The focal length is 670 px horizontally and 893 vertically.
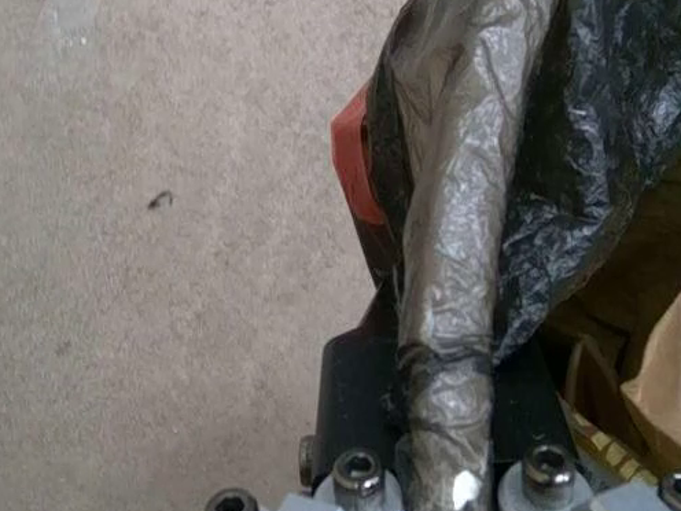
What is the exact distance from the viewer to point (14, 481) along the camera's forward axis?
423mm

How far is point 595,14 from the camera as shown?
0.459 ft

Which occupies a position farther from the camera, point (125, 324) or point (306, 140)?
point (306, 140)

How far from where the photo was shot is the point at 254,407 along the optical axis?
0.47 m

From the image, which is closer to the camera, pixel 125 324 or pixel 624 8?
pixel 624 8

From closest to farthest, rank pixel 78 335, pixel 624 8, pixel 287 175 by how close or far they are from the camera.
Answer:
1. pixel 624 8
2. pixel 78 335
3. pixel 287 175

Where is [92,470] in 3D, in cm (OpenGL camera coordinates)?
(-15.8, -10.3, -43.4)

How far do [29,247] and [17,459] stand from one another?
0.390ft

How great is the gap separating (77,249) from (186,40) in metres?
0.18

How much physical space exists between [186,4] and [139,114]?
0.349 ft

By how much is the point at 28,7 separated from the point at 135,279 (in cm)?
22.5

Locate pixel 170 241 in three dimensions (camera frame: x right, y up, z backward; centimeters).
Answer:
(-12.7, 0.8, -51.2)

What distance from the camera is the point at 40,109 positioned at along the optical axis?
54.0 cm

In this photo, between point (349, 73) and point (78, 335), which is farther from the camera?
point (349, 73)

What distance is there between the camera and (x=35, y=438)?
17.16 inches

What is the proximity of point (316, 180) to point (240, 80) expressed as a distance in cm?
10.0

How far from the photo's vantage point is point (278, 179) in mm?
551

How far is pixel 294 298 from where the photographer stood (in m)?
0.51

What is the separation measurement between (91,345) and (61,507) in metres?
0.08

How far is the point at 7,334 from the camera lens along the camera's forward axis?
0.46 metres

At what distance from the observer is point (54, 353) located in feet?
1.51

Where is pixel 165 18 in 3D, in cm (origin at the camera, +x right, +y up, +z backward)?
(-15.5, 15.8, -60.3)

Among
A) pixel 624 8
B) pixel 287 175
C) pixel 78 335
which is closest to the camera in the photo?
pixel 624 8
